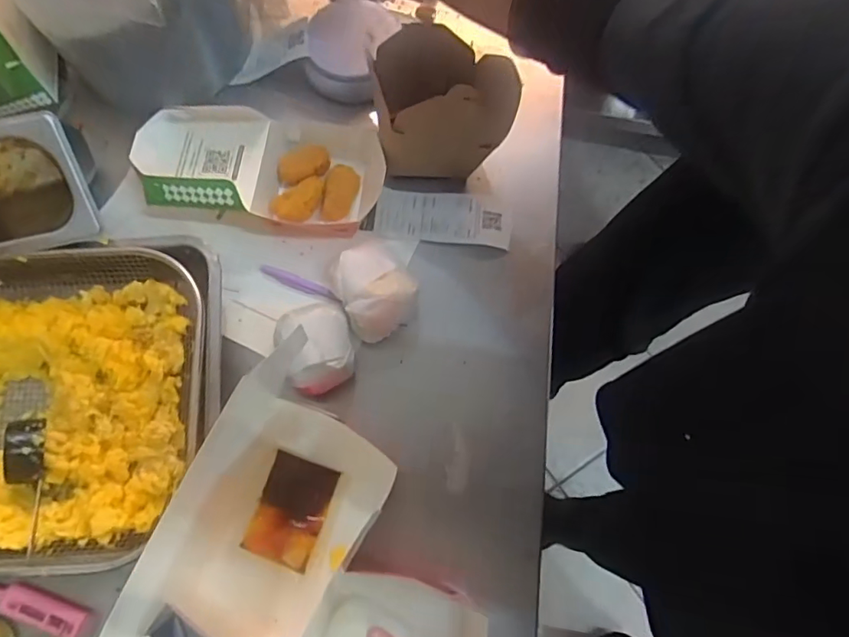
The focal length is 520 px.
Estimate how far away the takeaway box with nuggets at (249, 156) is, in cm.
53.7
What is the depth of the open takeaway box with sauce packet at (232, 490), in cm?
44.2
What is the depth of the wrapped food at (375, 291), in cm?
49.8
